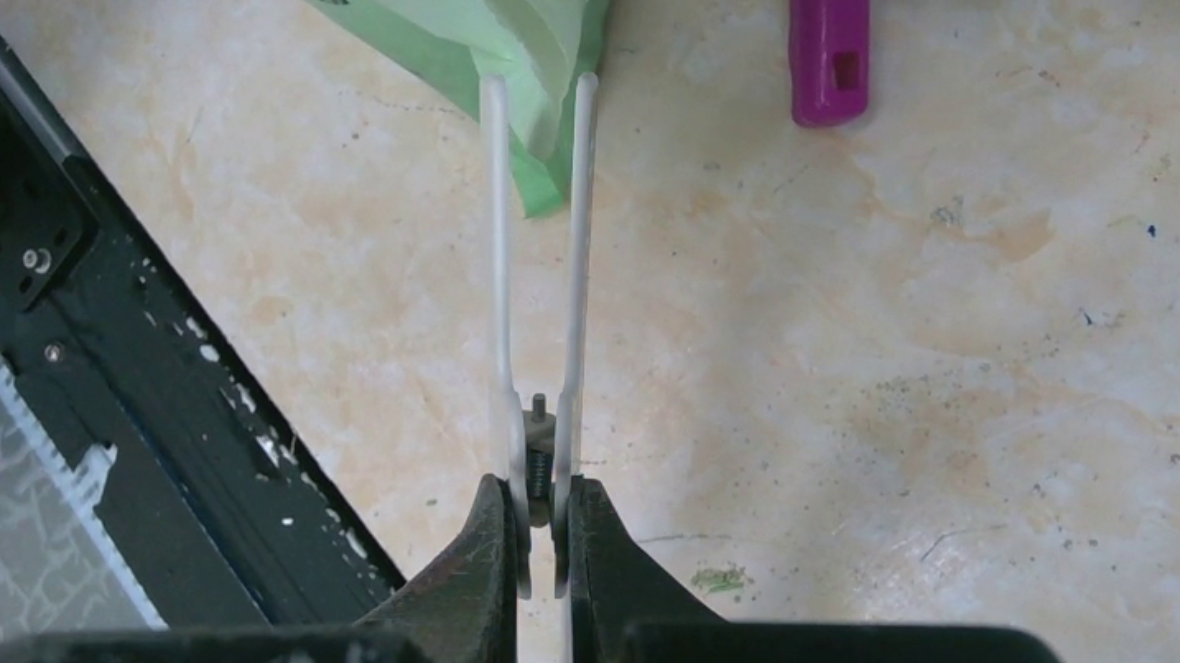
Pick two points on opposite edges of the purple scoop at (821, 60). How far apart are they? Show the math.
Actual size: about 2.7 cm
Endpoints: (789, 60), (868, 60)
Size in the image = 868 - 789 = 79 px
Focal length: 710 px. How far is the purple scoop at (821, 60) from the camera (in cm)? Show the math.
Depth = focal length * actual size / size in the image = 710 * 2.7 / 79 = 24.3 cm
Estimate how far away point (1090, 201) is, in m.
0.240
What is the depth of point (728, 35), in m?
0.277
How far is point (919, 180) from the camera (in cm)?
25.7
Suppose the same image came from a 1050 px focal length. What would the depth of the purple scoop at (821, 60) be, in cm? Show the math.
Depth = focal length * actual size / size in the image = 1050 * 2.7 / 79 = 35.9 cm
